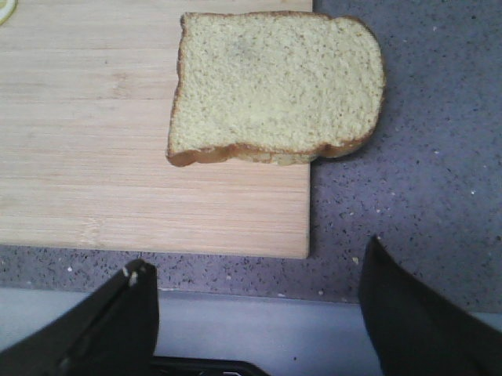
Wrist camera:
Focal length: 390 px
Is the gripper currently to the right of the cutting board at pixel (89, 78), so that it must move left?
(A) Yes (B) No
(A)
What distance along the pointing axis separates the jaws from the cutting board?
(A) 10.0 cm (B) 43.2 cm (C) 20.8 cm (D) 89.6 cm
(C)
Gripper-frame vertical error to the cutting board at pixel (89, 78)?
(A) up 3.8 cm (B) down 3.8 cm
(A)
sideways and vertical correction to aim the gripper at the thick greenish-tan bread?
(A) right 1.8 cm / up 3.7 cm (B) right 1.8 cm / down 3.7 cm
(A)
